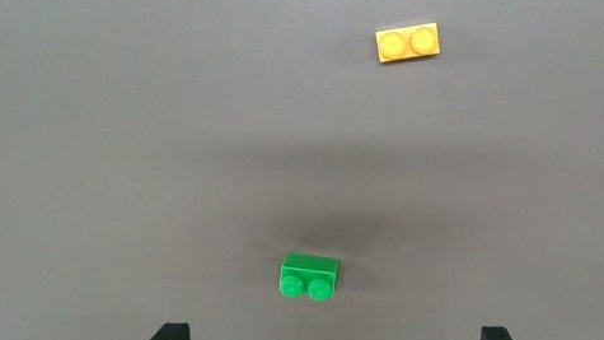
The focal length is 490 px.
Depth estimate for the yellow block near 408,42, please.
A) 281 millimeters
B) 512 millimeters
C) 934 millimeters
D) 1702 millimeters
B
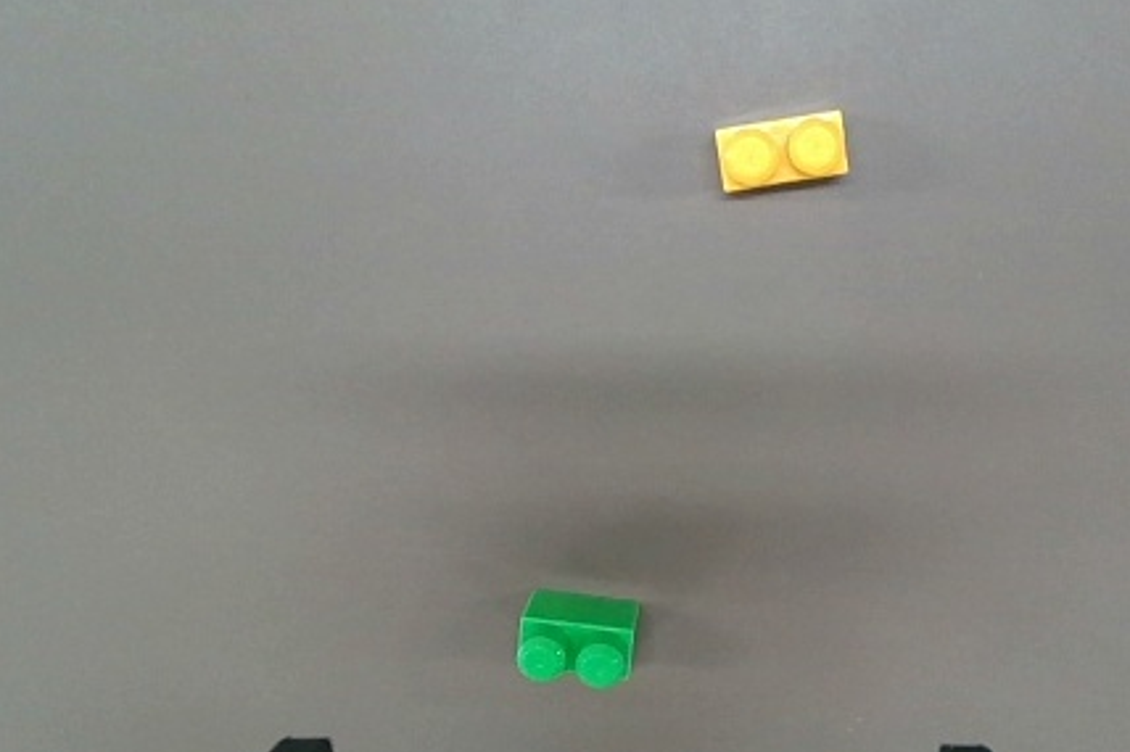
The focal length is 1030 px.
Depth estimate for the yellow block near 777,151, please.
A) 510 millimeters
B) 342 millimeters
A
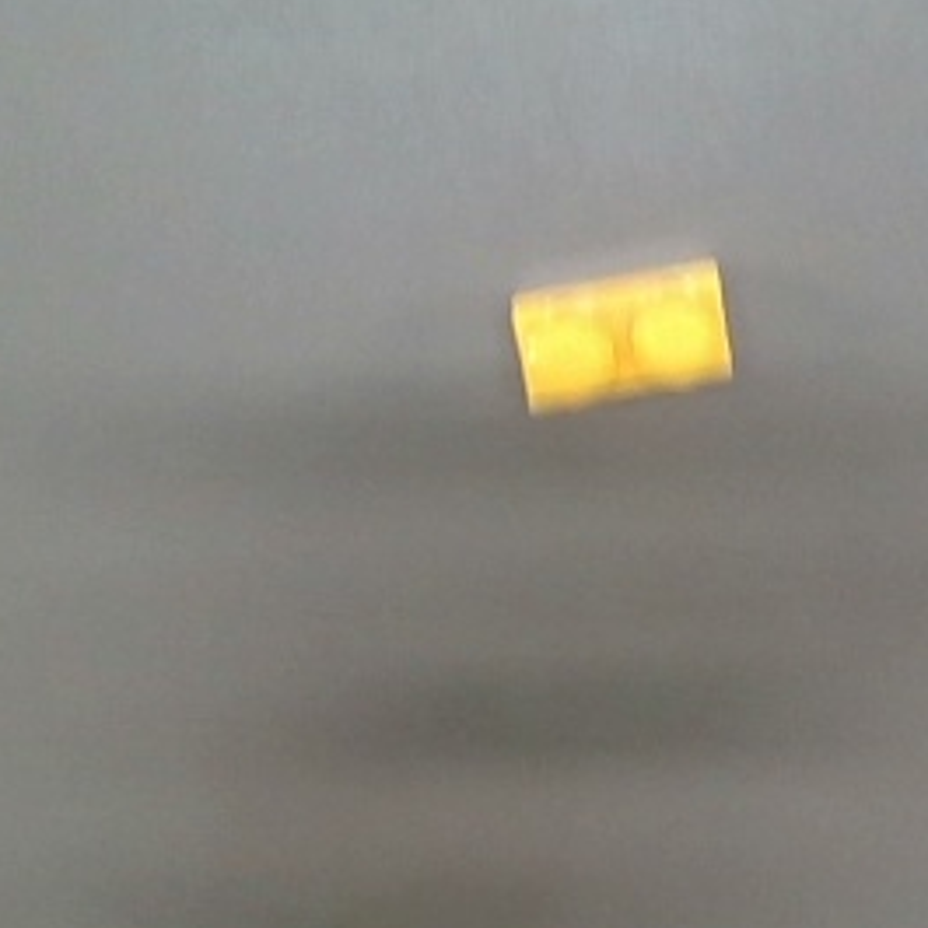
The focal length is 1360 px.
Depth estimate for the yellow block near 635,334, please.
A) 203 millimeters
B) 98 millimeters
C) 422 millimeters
C
